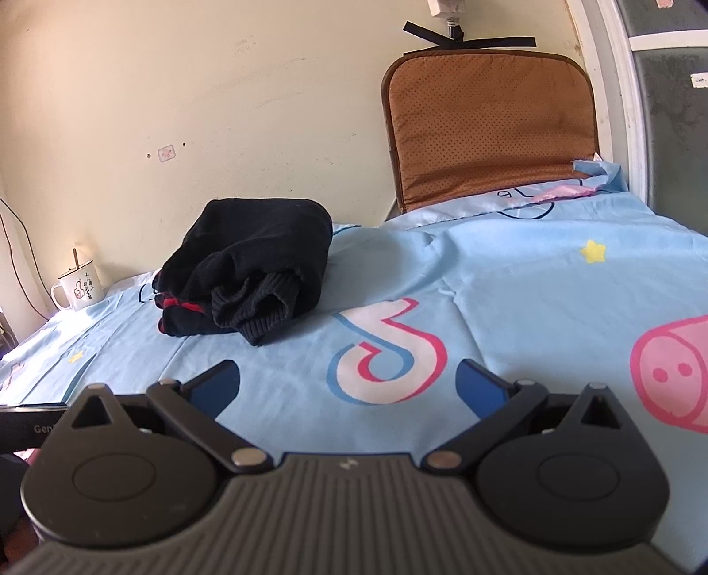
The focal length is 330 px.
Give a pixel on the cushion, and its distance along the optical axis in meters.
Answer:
(491,128), 0.432 meters

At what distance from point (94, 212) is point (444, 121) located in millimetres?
684

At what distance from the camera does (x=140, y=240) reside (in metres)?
0.549

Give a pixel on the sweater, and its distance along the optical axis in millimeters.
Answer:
(252, 269), 245 millimeters

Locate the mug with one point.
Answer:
(79,287)

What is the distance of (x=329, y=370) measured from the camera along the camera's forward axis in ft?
0.634

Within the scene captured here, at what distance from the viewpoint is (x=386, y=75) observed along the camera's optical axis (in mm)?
403

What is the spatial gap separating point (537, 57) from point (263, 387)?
1.967 ft

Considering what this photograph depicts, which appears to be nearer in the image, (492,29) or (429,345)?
(429,345)

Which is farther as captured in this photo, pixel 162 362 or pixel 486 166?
pixel 486 166

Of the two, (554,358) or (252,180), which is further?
(252,180)

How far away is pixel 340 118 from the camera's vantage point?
1.508 ft

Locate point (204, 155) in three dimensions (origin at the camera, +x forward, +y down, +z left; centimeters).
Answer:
(48.7, -22.1, 24.2)

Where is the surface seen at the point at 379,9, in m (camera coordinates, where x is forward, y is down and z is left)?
(0.379, -0.435, -0.049)

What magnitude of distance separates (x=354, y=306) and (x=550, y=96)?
1.608 feet

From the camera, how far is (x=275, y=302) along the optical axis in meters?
0.233

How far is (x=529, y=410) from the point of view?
71 mm

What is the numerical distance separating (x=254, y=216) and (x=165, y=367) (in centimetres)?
15.0

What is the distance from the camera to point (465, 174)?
17.67 inches

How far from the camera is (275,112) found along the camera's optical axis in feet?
1.502
